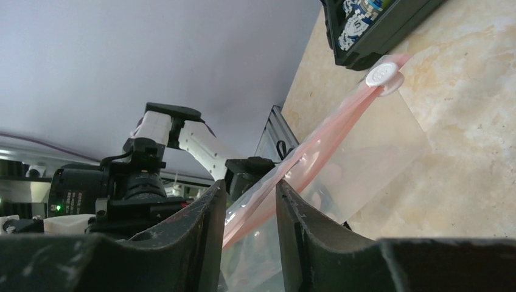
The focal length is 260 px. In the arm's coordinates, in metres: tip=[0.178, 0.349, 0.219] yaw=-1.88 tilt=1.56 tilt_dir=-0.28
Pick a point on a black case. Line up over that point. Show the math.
Black case: at (400, 18)
Spot straight below the gripper: (492, 232)
Gap right in the image ≈ 0.050 m (as if seen from straight overhead; perspective puts the point's pixel left of the landing spot)
Gap up in the image ≈ 0.229 m
Image right, in the arm's axes = (cos(yaw), sin(yaw)) = (cos(-1.88), sin(-1.88)) = (-0.304, -0.953)
Image up, in the arm's axes = (-sin(yaw), cos(yaw)) = (0.953, -0.304)
Move = gap right × image right + gap up × image up = 0.050 × (-0.304, -0.953) + 0.229 × (0.953, -0.304) = (0.203, -0.117) m
Goal = tip + move = (0.178, 0.349) + (0.203, -0.117) = (0.381, 0.232) m
Length of the move = √(0.203² + (-0.117)²) = 0.234 m
Lined up before the move (within 0.02 m)? 0.234 ≥ 0.02, so no
